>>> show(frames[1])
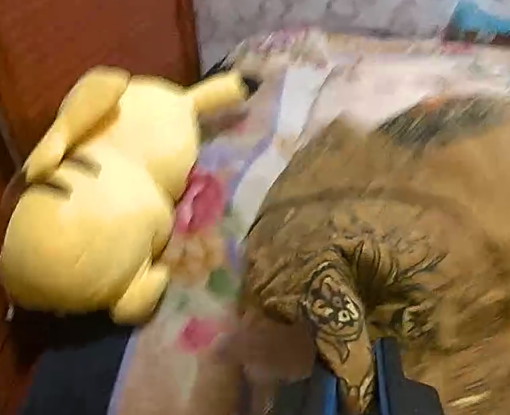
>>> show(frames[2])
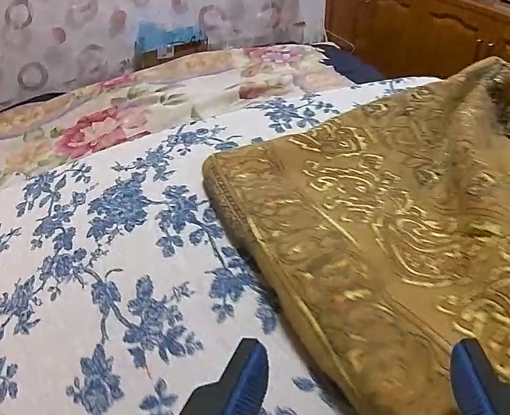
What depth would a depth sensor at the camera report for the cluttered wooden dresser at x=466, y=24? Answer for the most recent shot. Its depth is about 1270 millimeters.
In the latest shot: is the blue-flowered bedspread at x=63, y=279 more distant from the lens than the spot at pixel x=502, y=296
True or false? True
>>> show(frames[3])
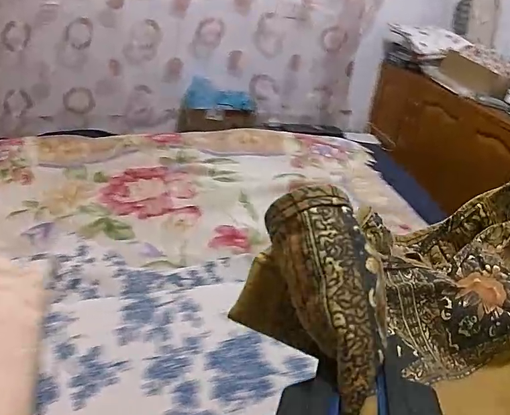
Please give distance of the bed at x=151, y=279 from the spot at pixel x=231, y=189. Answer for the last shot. Somewhere around 480 millimeters.
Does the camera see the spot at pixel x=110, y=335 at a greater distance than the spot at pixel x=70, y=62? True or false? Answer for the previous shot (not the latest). False
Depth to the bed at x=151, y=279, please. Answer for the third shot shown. It's roughly 666 millimeters from the lens.
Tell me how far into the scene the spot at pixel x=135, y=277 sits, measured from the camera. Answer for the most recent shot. Maybe 652 millimeters.
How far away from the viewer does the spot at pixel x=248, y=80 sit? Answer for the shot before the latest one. The camera is 1200 millimeters from the spot at pixel x=248, y=80.
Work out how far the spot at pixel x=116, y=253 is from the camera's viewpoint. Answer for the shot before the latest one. Looks like 254 millimeters.
